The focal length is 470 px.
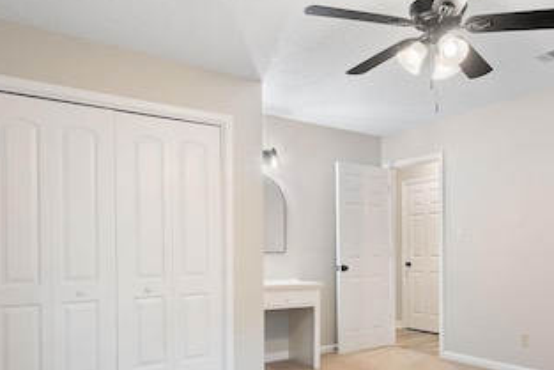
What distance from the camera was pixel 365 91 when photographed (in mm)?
4029

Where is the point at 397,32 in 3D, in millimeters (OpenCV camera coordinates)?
(773, -932, 3007)

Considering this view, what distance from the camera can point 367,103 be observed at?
171 inches

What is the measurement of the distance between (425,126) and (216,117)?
2414mm

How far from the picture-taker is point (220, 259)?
3.60m

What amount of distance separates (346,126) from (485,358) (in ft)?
9.17

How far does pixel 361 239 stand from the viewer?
505 centimetres

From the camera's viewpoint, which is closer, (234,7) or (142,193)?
(234,7)

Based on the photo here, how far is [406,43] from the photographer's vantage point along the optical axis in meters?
2.49

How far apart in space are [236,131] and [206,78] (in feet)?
1.42

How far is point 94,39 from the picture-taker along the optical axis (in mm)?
3332

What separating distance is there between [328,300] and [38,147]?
3.04 meters

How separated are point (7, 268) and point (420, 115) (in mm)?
3730

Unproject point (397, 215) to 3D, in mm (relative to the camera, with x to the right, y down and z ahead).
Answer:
(1799, 459, 6694)

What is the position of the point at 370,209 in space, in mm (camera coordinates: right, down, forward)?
(1082, 295, 5175)

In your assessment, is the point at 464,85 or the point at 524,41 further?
the point at 464,85

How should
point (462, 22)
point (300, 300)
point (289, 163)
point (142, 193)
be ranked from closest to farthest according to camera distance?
1. point (462, 22)
2. point (142, 193)
3. point (300, 300)
4. point (289, 163)

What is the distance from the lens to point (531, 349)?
144 inches

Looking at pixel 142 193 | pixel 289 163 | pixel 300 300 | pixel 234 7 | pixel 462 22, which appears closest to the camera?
pixel 462 22

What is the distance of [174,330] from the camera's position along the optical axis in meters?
3.36

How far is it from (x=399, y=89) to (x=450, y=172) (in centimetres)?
121

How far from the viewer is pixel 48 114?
10.5 ft

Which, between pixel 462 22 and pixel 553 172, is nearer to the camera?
pixel 462 22
